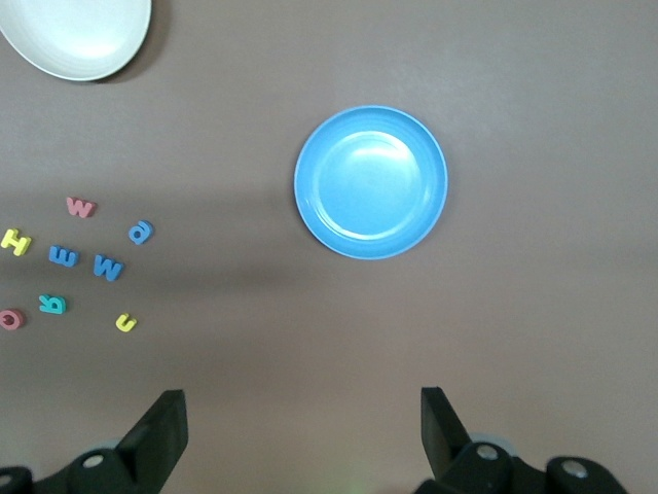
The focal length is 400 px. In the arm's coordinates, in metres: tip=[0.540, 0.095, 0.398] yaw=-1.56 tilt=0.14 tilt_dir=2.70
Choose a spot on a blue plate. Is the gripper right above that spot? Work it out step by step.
Blue plate: at (371, 174)
Spot straight below the gripper: (338, 223)
Offset right in the image ≈ 0.046 m
Offset up in the image ≈ 0.066 m
Image right, in the arm's axes = (cos(yaw), sin(yaw)) = (cos(-1.56), sin(-1.56)) = (0.011, -1.000)
Image up, in the arm's axes = (-sin(yaw), cos(yaw)) = (1.000, 0.011)
Move = offset right * image right + offset up * image up = 0.046 * (0.011, -1.000) + 0.066 * (1.000, 0.011) = (0.067, -0.045) m
New position = tip + move = (0.540, 0.095) + (0.067, -0.045) = (0.607, 0.050) m
Length of the move = sqrt(0.067^2 + (-0.045)^2) = 0.081 m
Lined up (within 0.02 m)? 0.081 >= 0.02, so no
